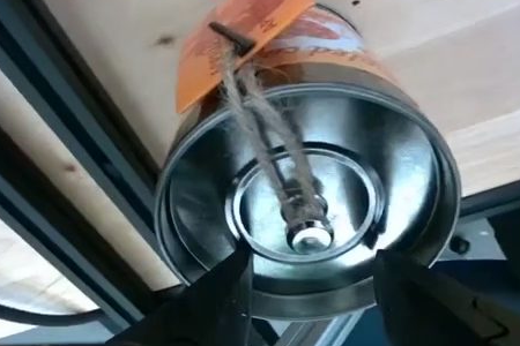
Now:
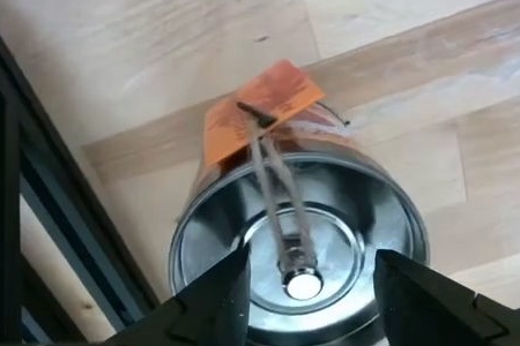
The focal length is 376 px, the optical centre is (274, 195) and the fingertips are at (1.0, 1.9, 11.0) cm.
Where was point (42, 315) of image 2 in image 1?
[12, 177]
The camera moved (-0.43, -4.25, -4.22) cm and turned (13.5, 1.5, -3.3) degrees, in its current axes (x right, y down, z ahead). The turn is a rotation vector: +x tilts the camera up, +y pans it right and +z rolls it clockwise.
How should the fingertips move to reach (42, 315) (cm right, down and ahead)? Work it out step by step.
In image 1: (12, 177)
Lens distortion: small
Corrected for the turn = (12, 177) rotated by (-13.5, -1.5, 3.3) degrees = (-7, 251)
Disparity in y = 251 - 315 = -64 px
Pixels from centre = 251 - 195 = 56 px
Depth = (focal length * move down - pixels from centre * move ahead) / disparity = (376 * (-4.25) - 56 * (-4.22)) / (-64) = (-1598 - (-236.32)) / (-64) = -1361.68 / (-64) = 21.3 cm
Right of the camera: about -13.4 cm
Down from the camera: about 6.9 cm
From the fingertips = (right, down, depth) - fingertips = (-13.4, 6.9, 21.3) - (1.0, 1.9, 11.0) = (-14.4, 5.0, 10.3) cm
Between the fingers? no
